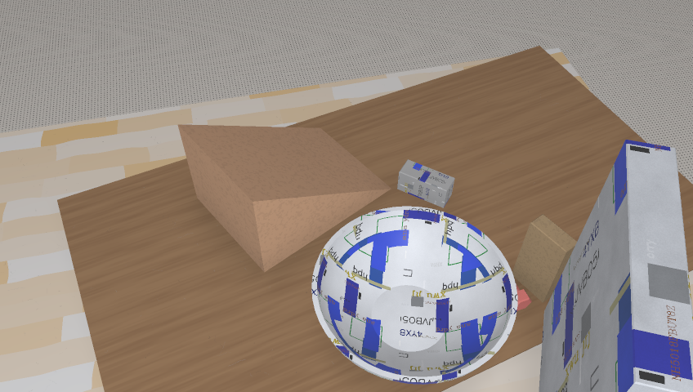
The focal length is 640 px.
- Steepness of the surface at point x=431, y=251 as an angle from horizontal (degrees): 44
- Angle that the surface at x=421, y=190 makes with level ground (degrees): 90
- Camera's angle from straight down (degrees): 40
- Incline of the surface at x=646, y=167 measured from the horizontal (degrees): 0
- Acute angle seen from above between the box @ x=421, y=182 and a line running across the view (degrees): 29
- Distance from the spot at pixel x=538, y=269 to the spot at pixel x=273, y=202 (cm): 26.5
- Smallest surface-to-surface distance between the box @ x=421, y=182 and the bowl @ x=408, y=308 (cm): 6.2
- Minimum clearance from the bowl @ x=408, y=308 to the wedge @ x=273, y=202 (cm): 4.3
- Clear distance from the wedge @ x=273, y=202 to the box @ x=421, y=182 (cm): 0.7
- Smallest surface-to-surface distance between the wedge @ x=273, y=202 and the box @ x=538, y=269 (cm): 16.8
